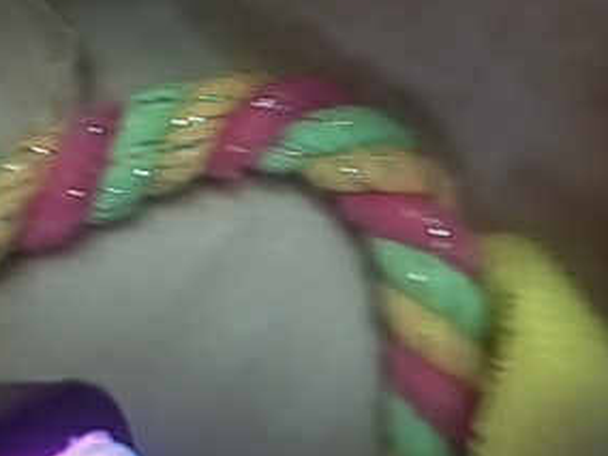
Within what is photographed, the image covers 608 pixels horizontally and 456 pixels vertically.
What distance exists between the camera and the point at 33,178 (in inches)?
4.30

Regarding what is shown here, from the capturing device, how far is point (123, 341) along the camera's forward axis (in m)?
0.126

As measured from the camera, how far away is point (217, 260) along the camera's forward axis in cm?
12.9

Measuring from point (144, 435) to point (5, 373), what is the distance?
25 mm

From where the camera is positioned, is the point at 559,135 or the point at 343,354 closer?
the point at 559,135

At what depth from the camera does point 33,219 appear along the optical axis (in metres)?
0.111

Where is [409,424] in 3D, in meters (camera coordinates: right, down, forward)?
(0.018, 0.034, 0.123)

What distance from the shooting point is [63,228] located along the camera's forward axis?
11.3 centimetres

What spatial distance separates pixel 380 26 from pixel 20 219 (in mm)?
65

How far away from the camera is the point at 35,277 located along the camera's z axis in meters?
0.124

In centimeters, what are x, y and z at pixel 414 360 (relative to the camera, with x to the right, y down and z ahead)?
(1.9, 2.3, 12.1)

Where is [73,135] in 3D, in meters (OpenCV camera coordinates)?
(-0.036, -0.014, 0.112)

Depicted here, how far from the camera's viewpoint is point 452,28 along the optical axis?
111 millimetres

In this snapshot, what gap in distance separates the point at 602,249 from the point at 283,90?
59mm

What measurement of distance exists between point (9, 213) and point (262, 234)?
4.2 cm

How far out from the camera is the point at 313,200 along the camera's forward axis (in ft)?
0.433

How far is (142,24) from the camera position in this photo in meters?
0.128

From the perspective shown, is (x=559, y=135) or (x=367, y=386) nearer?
(x=559, y=135)

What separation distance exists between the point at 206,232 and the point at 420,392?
4.7 centimetres
